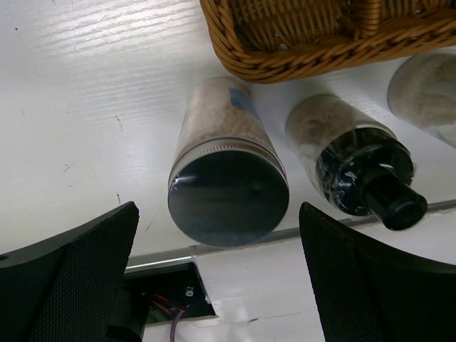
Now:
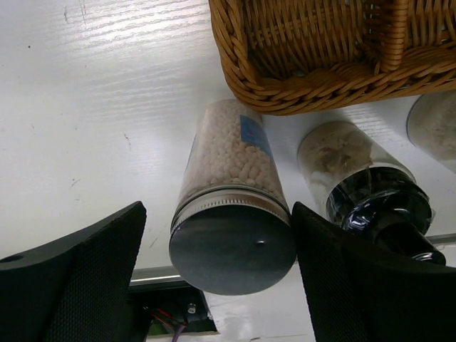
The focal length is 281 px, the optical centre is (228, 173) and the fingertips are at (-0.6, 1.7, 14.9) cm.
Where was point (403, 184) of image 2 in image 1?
[386, 139]
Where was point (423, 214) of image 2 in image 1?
[405, 168]
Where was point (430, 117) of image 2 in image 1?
[409, 86]
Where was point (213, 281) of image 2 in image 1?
[211, 233]
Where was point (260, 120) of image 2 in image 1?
[248, 94]
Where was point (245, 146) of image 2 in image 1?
[235, 109]
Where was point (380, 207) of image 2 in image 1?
[365, 163]
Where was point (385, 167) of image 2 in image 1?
[369, 128]
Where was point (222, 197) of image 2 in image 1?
[217, 144]
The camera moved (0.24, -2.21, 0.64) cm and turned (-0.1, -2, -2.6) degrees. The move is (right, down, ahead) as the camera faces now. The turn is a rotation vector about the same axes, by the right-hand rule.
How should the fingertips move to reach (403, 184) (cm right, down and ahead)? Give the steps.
Same point in image 1: (386, 139)
Lens distortion: small
Corrected for the turn = (386, 139) rotated by (0.1, 2, 2.6) degrees = (401, 145)
Disparity in y = 145 − 184 = -39 px
Pixels from centre = 145 − 173 = -28 px
Depth = (focal length × move down − pixels from centre × move ahead) / disparity = (281 × (-2.21) − (-28) × 0.64) / (-39) = (-621.01 − (-17.92)) / (-39) = -603.09 / (-39) = 15.5 cm
Right of the camera = (x − centre x) × depth / focal length = (403 − 228) × 15.5 / 281 = 9.7 cm
Down from the camera = (y − centre y) × depth / focal length = (184 − 173) × 15.5 / 281 = 0.6 cm
From the fingertips = (right, down, depth) − fingertips = (9.7, 0.6, 15.5) − (-0.6, 1.7, 14.9) = (10.3, -1.1, 0.6) cm
Between the fingers? no
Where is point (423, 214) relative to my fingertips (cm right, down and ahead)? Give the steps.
Same point in image 1: (405, 168)
Lens distortion: small
Corrected for the turn = (405, 168) rotated by (0.1, 2, 2.6) degrees = (419, 176)
Disparity in y = 176 − 214 = -38 px
Pixels from centre = 176 − 173 = 3 px
Depth = (focal length × move down − pixels from centre × move ahead) / disparity = (281 × (-2.21) − 3 × 0.64) / (-38) = (-621.01 − 1.92) / (-38) = -622.93 / (-38) = 16.4 cm
Right of the camera ≈ 11.6 cm
Down from the camera ≈ 2.4 cm
From the fingertips = (right, down, depth) − fingertips = (11.6, 2.4, 16.4) − (-0.6, 1.7, 14.9) = (12.2, 0.7, 1.5) cm
Between the fingers? no
